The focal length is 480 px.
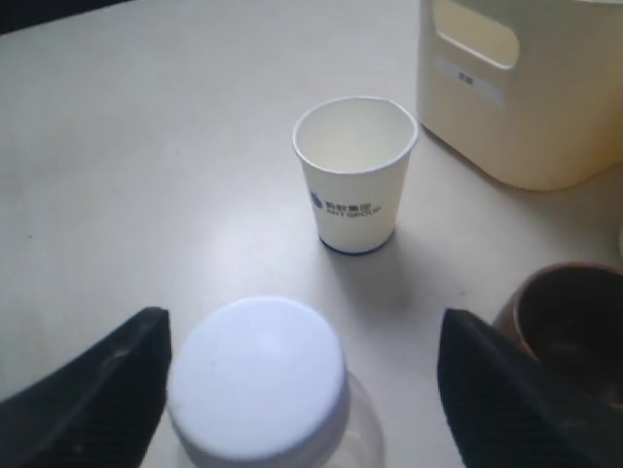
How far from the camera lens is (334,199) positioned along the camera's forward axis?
27.9cm

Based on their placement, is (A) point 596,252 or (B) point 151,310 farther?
(A) point 596,252

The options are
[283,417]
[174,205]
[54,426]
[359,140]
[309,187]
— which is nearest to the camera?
[54,426]

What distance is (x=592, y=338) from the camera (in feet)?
0.768

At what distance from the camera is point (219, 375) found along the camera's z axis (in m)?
0.106

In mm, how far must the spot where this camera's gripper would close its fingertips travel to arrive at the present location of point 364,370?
157

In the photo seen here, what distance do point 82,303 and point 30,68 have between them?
379mm

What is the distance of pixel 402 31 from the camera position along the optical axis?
1.792ft

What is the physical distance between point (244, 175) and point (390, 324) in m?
0.175

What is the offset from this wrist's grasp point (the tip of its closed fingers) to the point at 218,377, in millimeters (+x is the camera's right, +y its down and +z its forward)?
(-20, 4, -14)

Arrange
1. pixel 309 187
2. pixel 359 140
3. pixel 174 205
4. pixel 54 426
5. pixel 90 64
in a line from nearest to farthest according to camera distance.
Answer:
pixel 54 426 < pixel 309 187 < pixel 359 140 < pixel 174 205 < pixel 90 64

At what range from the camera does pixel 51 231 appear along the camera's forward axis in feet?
1.194

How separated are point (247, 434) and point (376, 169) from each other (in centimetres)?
17.9

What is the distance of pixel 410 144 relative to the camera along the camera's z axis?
0.875 ft

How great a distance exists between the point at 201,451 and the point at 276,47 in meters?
0.508

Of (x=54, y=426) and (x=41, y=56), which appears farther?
(x=41, y=56)

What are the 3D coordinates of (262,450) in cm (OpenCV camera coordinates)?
(-0.9, 4.6, 9.4)

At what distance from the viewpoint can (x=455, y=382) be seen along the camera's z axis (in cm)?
10.9

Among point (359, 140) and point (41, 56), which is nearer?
point (359, 140)

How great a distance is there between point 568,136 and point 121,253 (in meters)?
0.307

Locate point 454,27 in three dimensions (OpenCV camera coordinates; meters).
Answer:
(0.101, -0.131, 0.340)

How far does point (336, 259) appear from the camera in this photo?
0.321 m

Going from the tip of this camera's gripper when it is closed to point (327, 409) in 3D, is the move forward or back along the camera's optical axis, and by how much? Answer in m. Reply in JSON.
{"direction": "back", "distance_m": 0.021}

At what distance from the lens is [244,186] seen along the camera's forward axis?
0.380 metres

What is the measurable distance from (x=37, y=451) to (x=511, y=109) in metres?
0.311

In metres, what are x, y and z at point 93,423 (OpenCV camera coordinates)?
(-0.036, 0.034, 0.080)

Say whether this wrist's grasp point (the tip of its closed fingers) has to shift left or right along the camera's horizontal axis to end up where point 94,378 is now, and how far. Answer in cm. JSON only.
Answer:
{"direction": "left", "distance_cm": 3.6}
